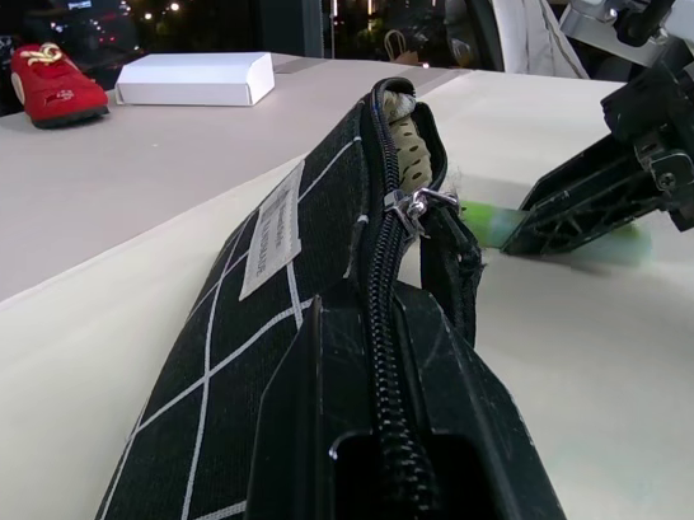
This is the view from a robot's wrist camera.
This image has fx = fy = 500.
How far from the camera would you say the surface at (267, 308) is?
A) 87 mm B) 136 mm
B

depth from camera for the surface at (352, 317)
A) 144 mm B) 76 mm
B

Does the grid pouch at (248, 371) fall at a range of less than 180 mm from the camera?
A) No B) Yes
B

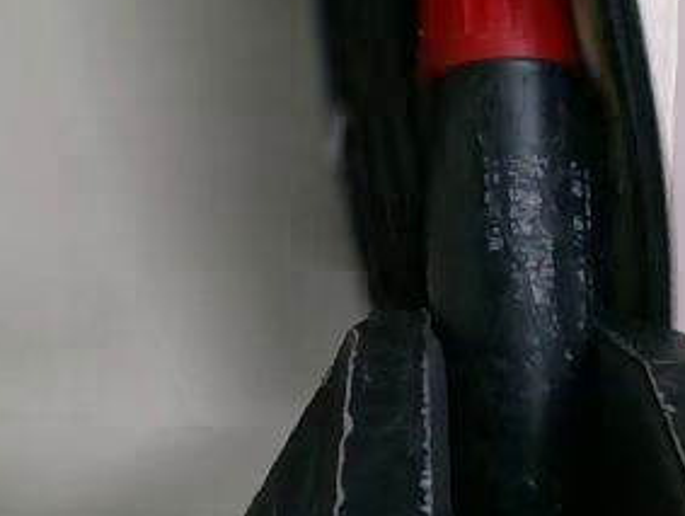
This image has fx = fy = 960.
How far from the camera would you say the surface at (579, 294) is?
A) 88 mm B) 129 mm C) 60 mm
A

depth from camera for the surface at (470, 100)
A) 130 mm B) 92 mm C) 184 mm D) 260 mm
B

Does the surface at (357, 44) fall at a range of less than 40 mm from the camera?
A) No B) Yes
A

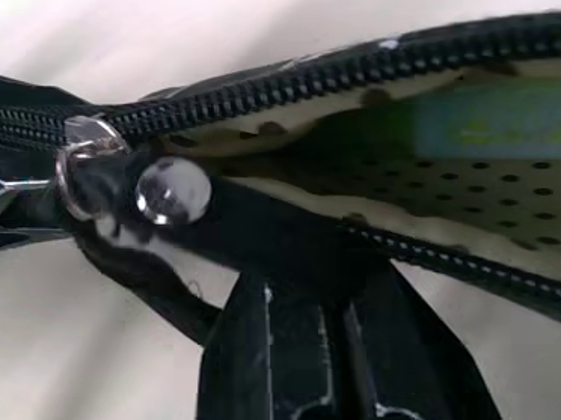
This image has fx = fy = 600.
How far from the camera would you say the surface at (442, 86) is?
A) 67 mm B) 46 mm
A

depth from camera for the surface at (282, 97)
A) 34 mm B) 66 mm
B

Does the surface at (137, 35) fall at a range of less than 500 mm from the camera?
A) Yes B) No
A

